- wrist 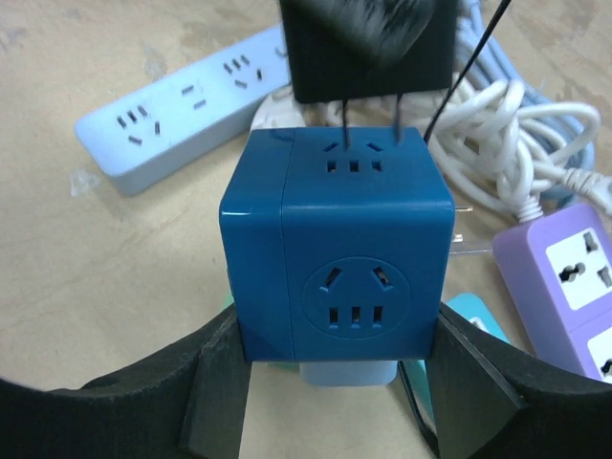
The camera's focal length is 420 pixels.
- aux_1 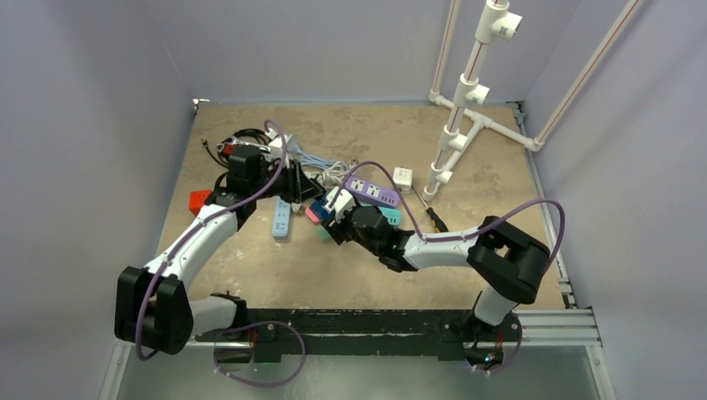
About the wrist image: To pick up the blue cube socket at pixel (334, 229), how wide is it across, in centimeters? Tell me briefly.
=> Maybe 6 centimeters.
